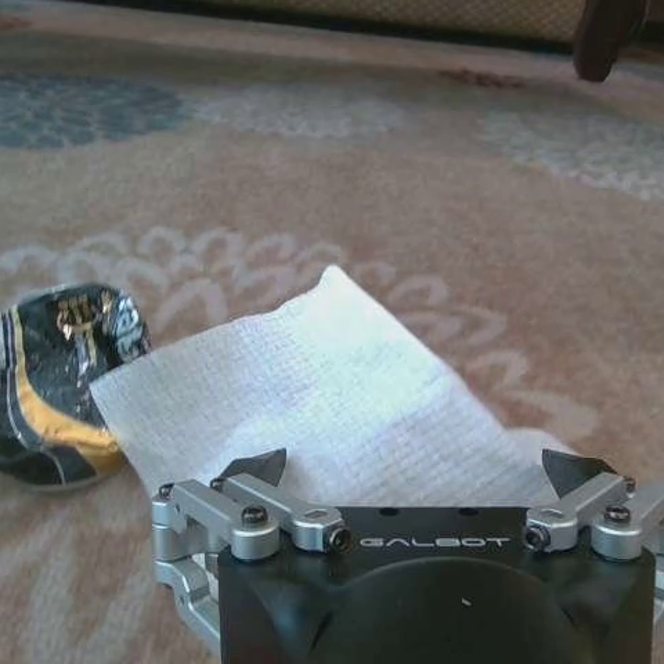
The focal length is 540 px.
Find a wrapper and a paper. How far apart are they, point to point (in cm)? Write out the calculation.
Wrapper: pixel (36, 381), depth: about 23.7 cm
Paper: pixel (328, 388), depth: about 22.8 cm
Gap across the image: about 13.0 cm
Depth gap = 23.7 - 22.8 = 0.9 cm
Straight-line distance = sqrt(gap across the image^2 + depth gap^2) = sqrt(13.0^2 + 0.9^2) = 13.0 cm
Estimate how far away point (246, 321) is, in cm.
25.0
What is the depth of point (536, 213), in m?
0.548
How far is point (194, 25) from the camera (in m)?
1.422
